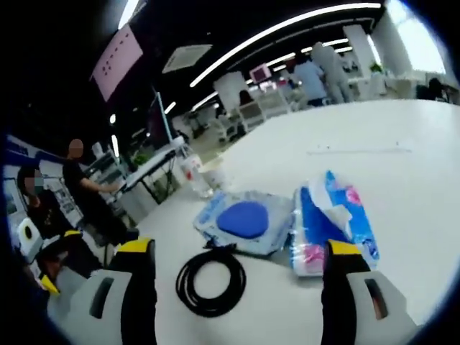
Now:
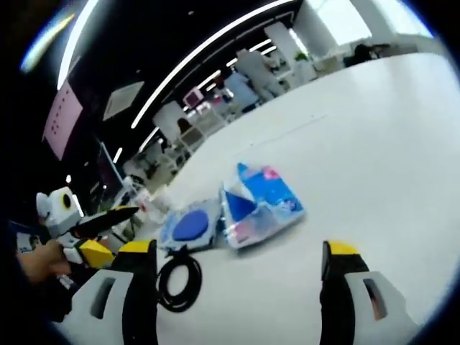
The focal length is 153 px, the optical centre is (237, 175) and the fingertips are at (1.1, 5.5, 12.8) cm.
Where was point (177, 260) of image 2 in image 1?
[214, 254]
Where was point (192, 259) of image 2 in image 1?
[237, 262]
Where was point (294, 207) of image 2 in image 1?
[372, 251]
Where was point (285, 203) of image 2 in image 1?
[367, 243]
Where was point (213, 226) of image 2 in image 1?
[279, 236]
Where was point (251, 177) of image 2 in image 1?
[335, 193]
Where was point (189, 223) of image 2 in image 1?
[242, 216]
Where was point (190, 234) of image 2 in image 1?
[241, 230]
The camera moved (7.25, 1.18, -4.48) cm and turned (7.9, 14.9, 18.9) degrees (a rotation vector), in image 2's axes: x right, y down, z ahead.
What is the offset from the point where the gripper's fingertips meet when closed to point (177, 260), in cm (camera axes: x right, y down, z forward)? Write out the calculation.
In image 1: (214, 254)
Lens distortion: too large to triangulate
Depth by eye ≈ 23.1 cm
Right of the camera ≈ -10.9 cm
Down from the camera ≈ 15.4 cm
From the fingertips = (right, down, depth) − fingertips = (-10.9, 15.4, 23.1) − (1.1, 5.5, 12.8) = (-12.0, 9.9, 10.3) cm
Is that point where the fingertips would close? no
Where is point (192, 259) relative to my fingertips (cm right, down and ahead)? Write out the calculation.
In image 1: (237, 262)
Lens distortion: too large to triangulate
Depth by eye ≈ 21.3 cm
Right of the camera ≈ -7.2 cm
Down from the camera ≈ 13.6 cm
From the fingertips = (right, down, depth) − fingertips = (-7.2, 13.6, 21.3) − (1.1, 5.5, 12.8) = (-8.3, 8.1, 8.5) cm
Is that point where the fingertips would close? no
